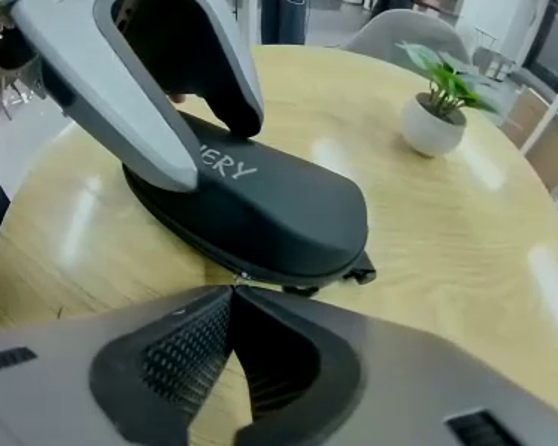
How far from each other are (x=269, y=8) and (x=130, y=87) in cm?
194.5

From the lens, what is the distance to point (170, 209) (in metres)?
0.106

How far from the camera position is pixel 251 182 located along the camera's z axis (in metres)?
0.097

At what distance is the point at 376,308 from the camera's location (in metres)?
0.134

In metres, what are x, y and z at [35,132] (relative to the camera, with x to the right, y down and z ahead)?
(-2.083, -0.684, 1.132)

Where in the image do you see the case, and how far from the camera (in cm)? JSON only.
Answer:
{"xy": [278, 203], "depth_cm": 9.5}

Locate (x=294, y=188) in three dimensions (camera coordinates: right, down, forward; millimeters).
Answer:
(7, -15, 100)

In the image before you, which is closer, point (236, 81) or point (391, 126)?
point (236, 81)

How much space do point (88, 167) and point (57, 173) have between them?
0.126ft

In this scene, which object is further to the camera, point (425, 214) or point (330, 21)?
point (330, 21)

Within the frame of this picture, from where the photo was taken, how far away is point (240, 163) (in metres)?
0.102

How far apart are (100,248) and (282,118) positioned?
19.9cm

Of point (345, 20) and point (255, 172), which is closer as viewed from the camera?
point (255, 172)

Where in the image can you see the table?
[464,243]

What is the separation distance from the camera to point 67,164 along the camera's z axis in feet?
0.516

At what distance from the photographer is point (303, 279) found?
10.4 cm

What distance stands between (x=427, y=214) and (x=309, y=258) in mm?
130

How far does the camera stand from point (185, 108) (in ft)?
0.692

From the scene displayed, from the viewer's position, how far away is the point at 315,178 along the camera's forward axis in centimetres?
10.7
